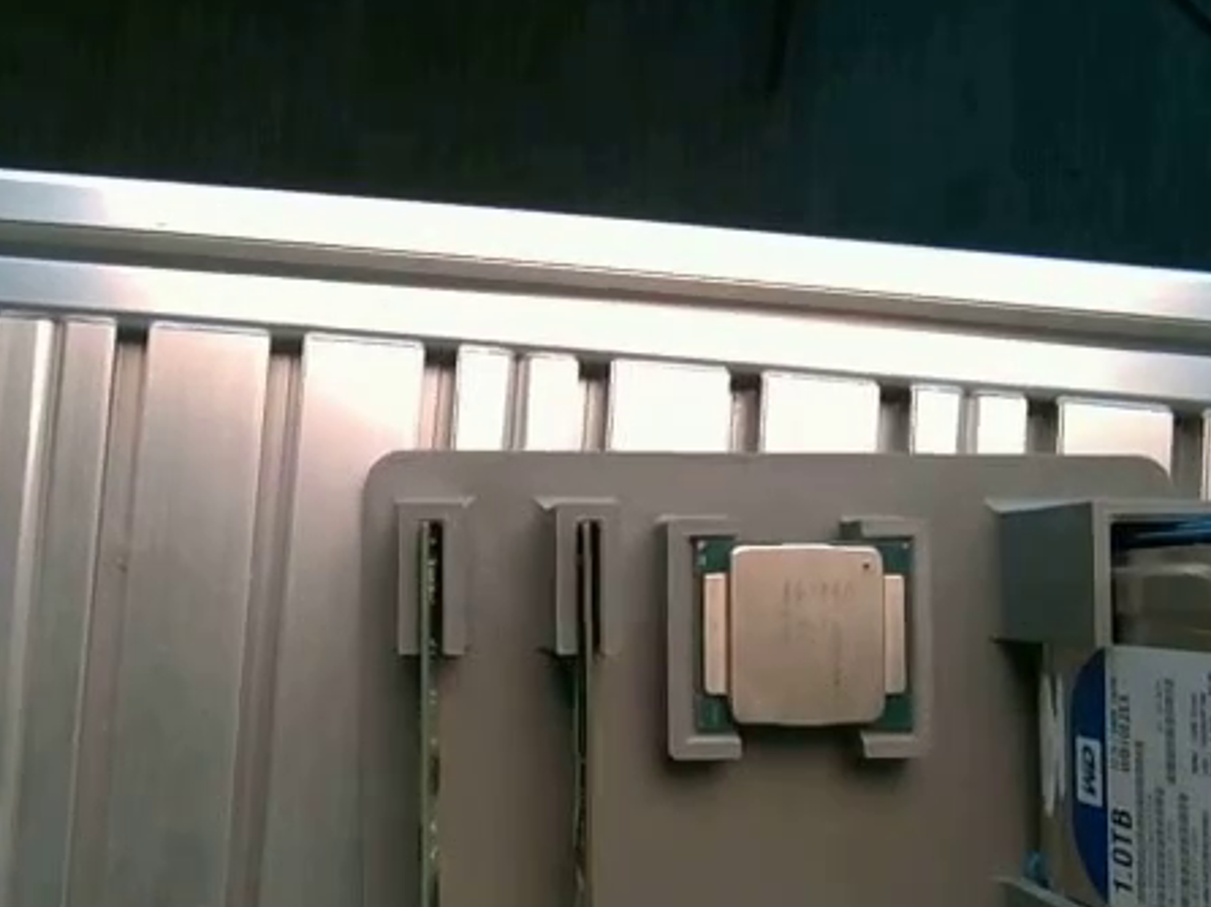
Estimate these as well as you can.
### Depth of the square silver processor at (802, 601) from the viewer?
25.5 centimeters.

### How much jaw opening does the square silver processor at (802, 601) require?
The square silver processor at (802, 601): about 3.8 centimeters.

